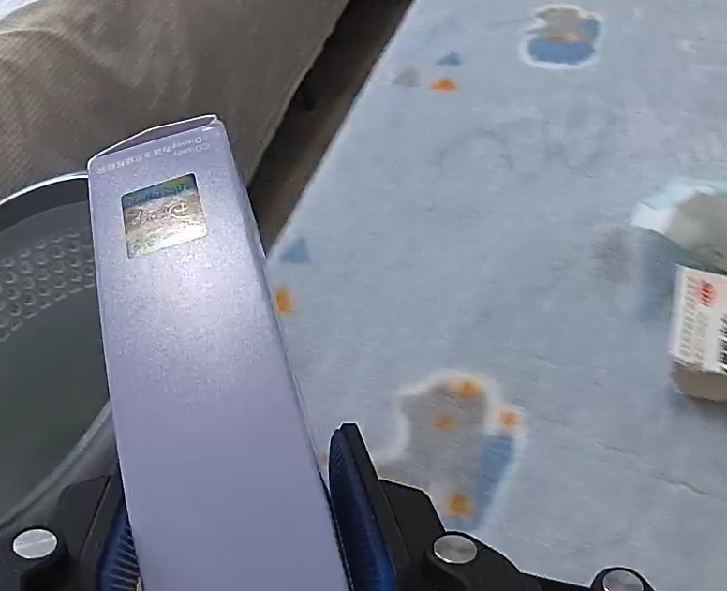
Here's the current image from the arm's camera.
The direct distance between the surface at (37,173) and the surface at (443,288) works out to 502 millimetres.
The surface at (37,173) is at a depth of 540 millimetres.
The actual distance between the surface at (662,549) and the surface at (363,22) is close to 1349 millimetres.
